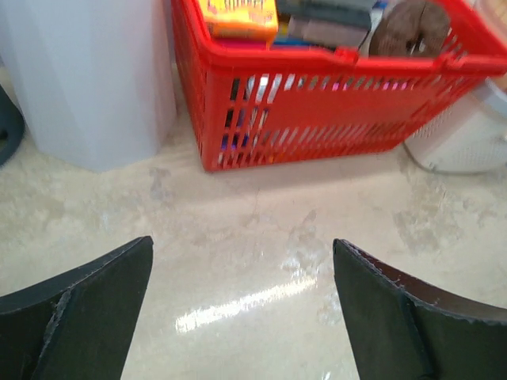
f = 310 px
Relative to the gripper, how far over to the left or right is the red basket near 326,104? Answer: 9.6 centimeters right.
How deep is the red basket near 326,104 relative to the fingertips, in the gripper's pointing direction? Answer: About 26.2 centimeters.
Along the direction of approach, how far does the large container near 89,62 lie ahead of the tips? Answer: About 22.8 centimeters.
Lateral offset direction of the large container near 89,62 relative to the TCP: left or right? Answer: Left.
